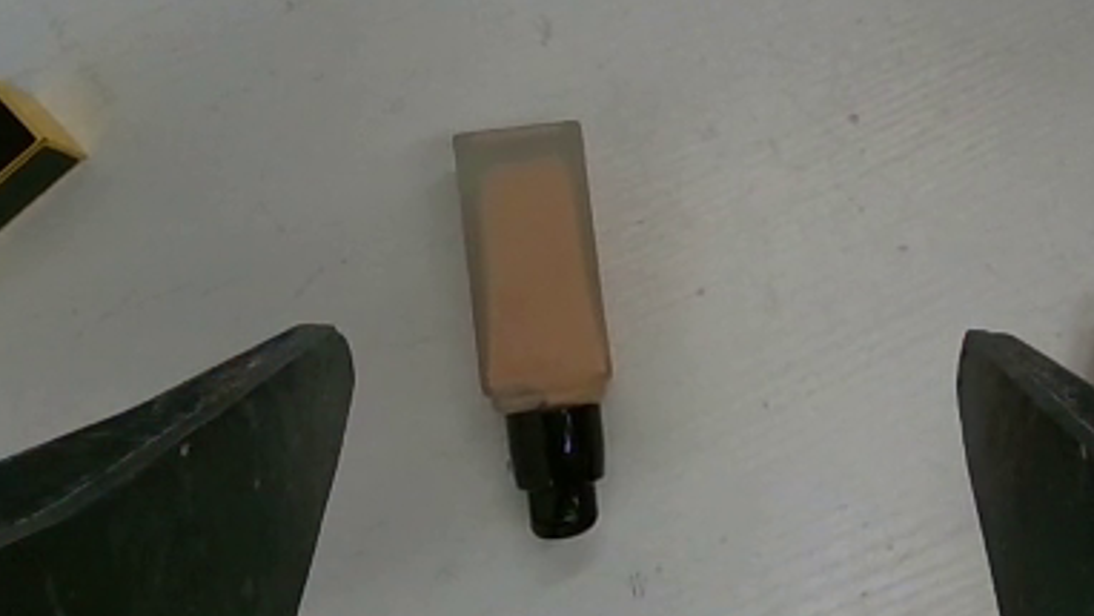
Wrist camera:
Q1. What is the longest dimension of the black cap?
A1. roughly 3.1 centimeters

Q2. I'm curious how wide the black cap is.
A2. roughly 2.1 centimeters

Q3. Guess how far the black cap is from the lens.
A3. roughly 27.3 centimeters

